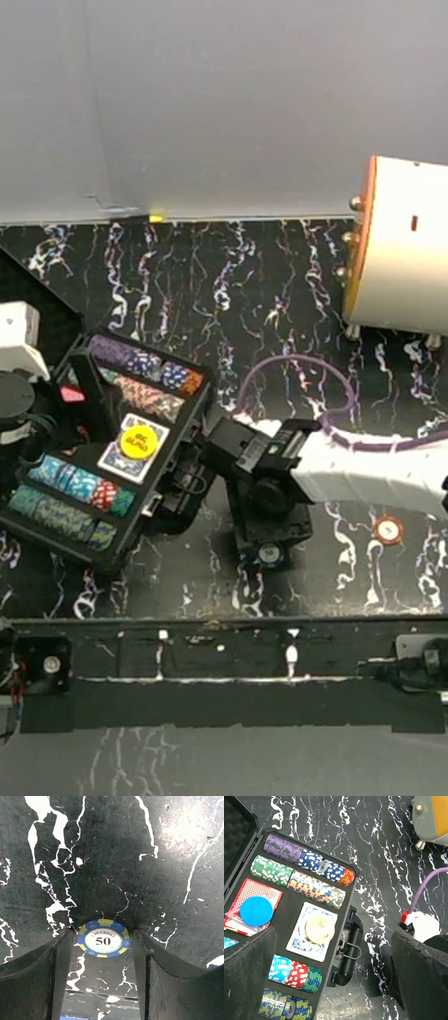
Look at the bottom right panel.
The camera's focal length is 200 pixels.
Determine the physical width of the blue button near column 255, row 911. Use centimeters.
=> 4.9 centimeters
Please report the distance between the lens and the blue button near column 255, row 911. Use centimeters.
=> 31.5 centimeters
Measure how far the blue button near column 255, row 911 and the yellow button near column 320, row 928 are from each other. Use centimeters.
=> 10.7 centimeters
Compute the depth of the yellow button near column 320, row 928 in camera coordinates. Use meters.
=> 0.341 meters
